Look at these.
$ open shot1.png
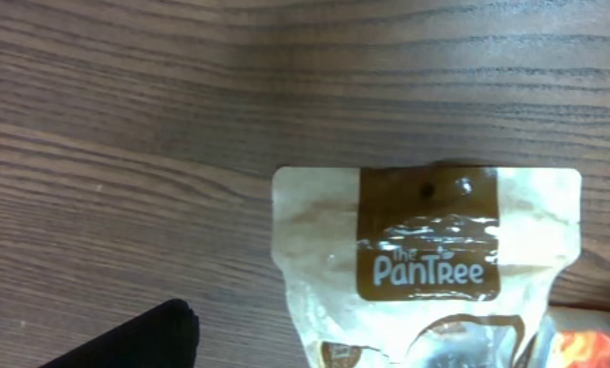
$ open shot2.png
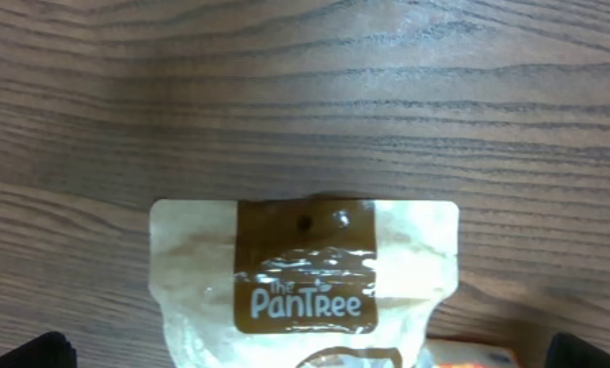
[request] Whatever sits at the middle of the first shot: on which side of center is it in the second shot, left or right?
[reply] left
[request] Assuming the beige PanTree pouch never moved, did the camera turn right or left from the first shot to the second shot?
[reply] right
